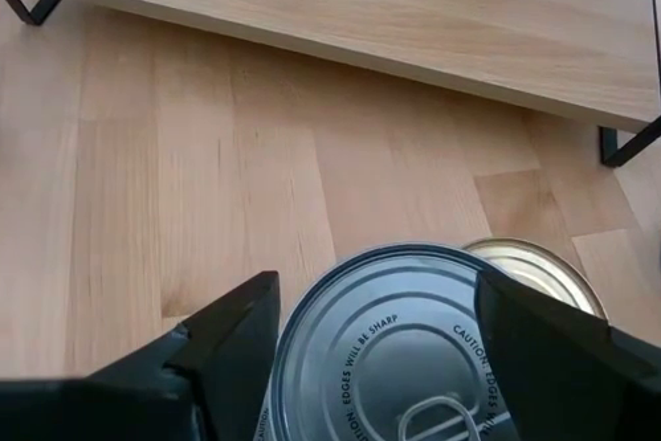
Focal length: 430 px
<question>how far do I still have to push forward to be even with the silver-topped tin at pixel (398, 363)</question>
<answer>1.0 centimeters</answer>
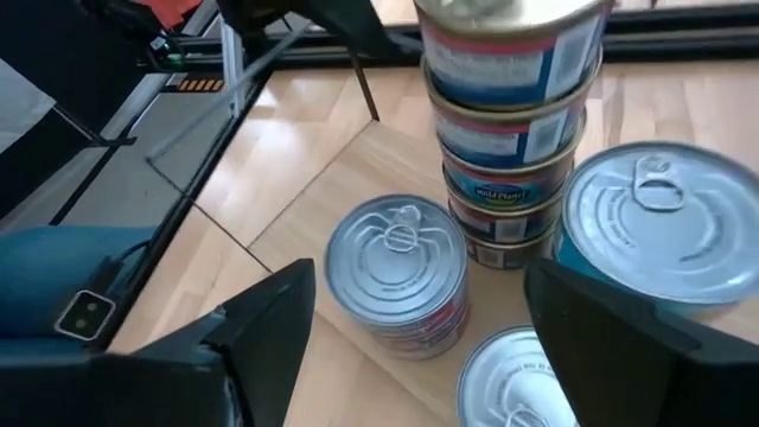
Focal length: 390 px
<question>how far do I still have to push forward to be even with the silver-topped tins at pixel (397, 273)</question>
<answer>10.1 centimeters</answer>
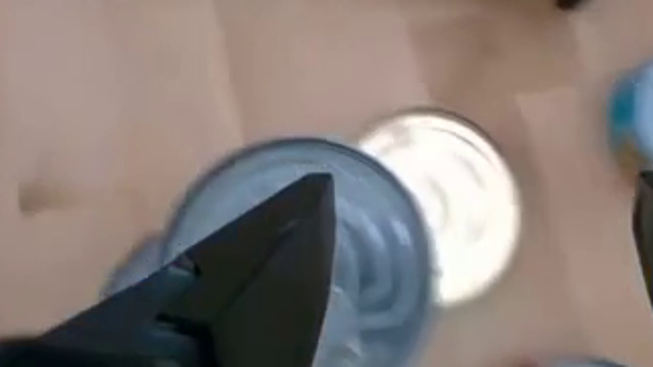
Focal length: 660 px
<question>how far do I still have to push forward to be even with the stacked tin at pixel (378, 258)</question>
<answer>8.1 centimeters</answer>
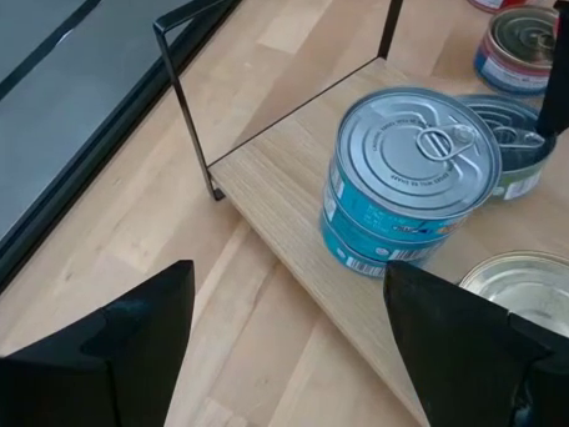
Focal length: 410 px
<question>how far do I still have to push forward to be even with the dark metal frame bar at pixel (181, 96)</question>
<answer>17.1 centimeters</answer>
